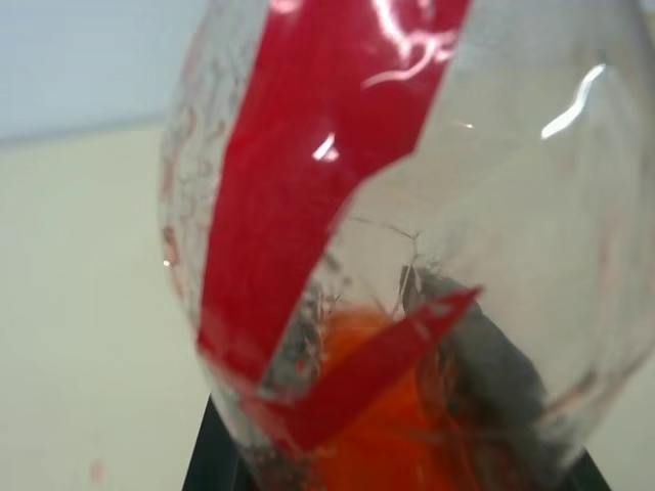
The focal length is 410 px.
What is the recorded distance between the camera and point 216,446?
0.212 ft

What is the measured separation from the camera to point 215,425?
68 mm

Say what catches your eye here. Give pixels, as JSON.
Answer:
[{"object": "little red drink", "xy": [395, 414]}]
